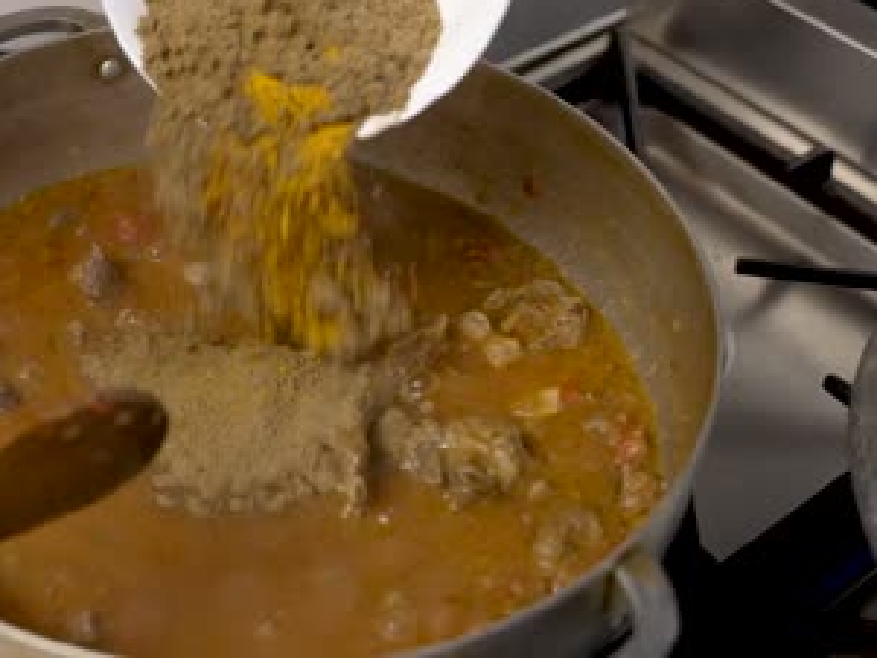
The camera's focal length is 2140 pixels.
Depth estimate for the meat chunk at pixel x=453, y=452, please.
78 centimetres

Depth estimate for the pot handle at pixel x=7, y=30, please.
86 centimetres

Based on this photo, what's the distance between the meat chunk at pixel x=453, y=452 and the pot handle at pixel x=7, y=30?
25 centimetres

